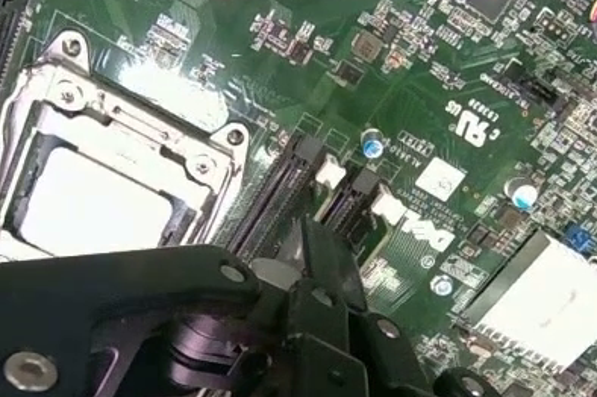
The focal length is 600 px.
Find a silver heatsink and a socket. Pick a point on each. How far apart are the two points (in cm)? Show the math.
Silver heatsink: pixel (544, 300), depth ≈ 21.6 cm
Socket: pixel (106, 188), depth ≈ 19.7 cm
Offset in the image plane ≈ 15.7 cm
Depth offset = 21.6 - 19.7 = 1.9 cm
Distance = √(offset in the image plane² + depth offset²) = √(15.7² + 1.9²) = 15.8 cm
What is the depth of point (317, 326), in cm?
11.7
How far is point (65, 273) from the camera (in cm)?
9.3
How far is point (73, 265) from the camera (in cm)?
9.5
